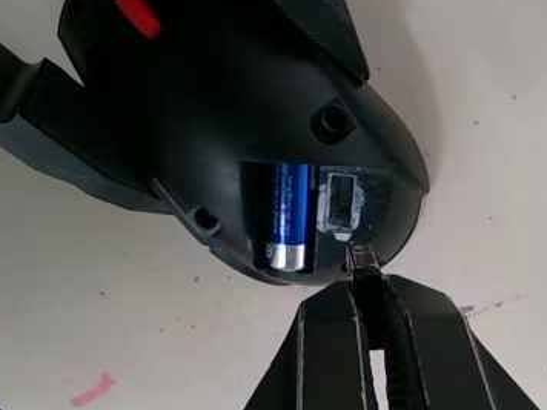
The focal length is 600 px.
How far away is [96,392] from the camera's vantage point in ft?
0.686

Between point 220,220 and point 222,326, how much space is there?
53 millimetres

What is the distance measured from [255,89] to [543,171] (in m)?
0.079

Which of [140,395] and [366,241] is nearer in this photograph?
[366,241]

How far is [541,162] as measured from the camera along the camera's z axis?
15.3cm

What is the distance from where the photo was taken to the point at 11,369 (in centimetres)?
21.3

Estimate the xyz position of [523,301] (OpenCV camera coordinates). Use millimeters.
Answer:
(71, 28, 165)

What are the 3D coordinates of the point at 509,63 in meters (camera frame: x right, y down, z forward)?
(0.059, -0.035, 0.148)

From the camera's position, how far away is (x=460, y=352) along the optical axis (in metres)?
0.070

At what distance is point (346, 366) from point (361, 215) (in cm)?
8.1

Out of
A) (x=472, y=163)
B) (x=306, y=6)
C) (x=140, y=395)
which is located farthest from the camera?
(x=140, y=395)

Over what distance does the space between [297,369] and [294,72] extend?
79 millimetres

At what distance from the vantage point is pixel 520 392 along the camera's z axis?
67 millimetres

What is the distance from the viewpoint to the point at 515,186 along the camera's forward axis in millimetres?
157

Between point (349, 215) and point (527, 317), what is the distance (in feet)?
0.212

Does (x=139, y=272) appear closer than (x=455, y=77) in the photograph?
No

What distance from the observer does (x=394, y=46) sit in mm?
154

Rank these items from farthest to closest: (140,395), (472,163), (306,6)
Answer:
(140,395), (472,163), (306,6)

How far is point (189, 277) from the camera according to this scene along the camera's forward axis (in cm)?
18.5

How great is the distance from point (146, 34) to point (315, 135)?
0.044 m

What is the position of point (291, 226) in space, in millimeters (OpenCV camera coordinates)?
(4, 6, 147)

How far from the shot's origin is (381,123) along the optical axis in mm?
139

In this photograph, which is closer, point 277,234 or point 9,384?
point 277,234
